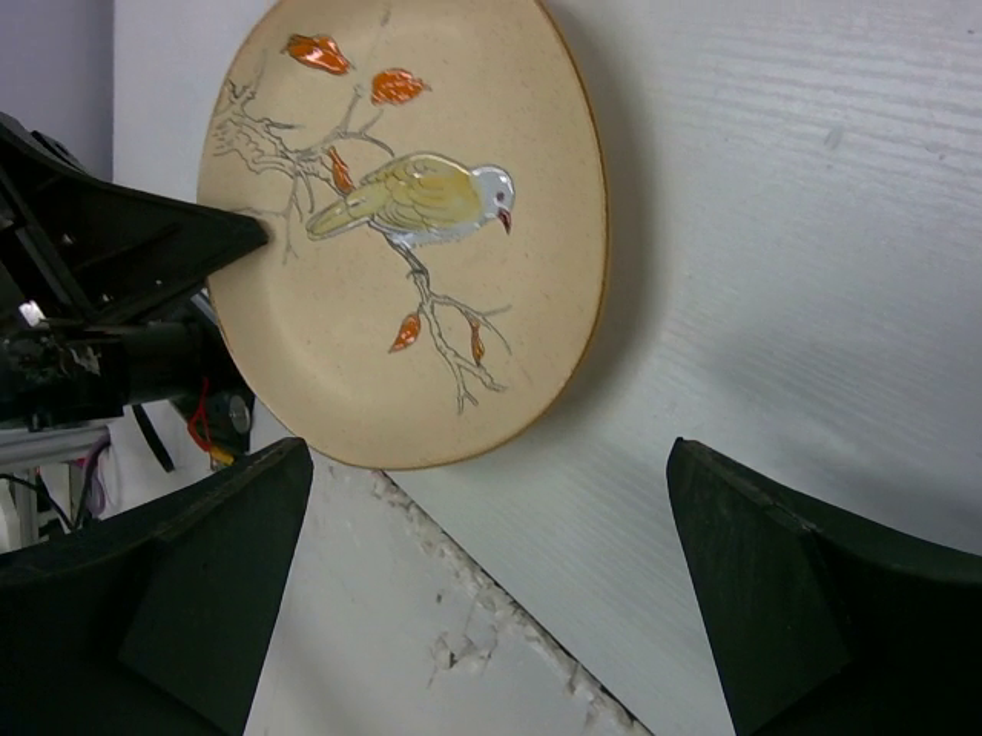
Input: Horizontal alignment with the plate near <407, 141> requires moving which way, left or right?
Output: Left.
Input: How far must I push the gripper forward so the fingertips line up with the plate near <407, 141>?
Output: 0.146 m.
